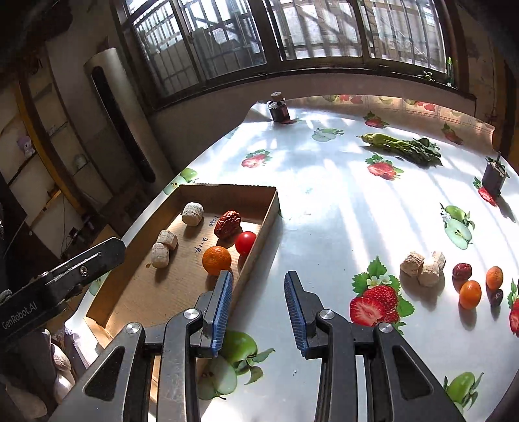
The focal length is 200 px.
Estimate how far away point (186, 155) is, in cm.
183.9
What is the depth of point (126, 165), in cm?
159.1
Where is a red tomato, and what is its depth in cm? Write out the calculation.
Location: (246, 239)
Endpoints: (239, 253), (249, 231)
Span in the image = √((249 - 239)² + (253 - 231)²) = 24 px
Actual span ≈ 2.9 cm
Depth = focal length · actual span / span in the image = 200 · 2.9 / 24 = 24.2 cm
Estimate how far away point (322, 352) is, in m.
0.064
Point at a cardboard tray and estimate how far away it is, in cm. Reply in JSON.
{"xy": [138, 292], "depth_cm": 25.3}
